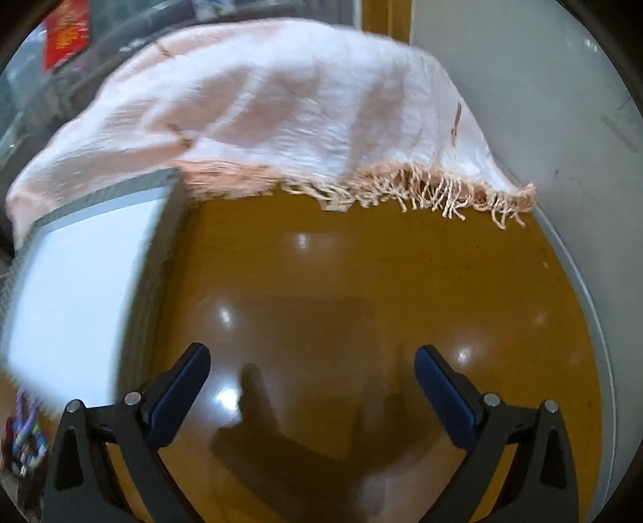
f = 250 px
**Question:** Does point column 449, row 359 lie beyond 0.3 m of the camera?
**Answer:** no

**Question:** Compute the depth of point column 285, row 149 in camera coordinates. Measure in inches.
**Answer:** That's 8.8 in.

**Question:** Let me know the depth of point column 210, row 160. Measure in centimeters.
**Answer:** Close to 23.8 cm.

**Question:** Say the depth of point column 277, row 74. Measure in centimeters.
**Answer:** Point column 277, row 74 sits about 15.3 cm away.

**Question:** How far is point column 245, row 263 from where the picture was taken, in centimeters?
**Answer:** 17.7 cm or so.

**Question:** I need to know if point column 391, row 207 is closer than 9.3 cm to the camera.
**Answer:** no

